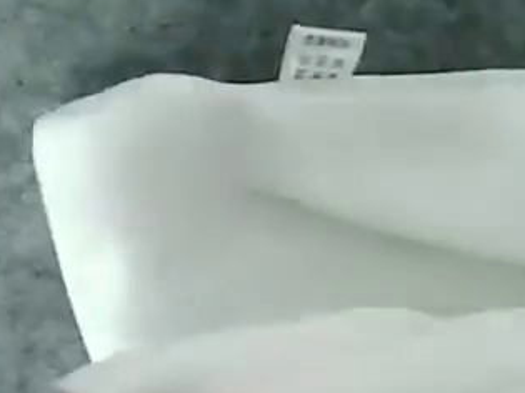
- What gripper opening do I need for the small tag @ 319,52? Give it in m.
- ~0.011 m
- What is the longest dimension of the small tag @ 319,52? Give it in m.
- ~0.017 m
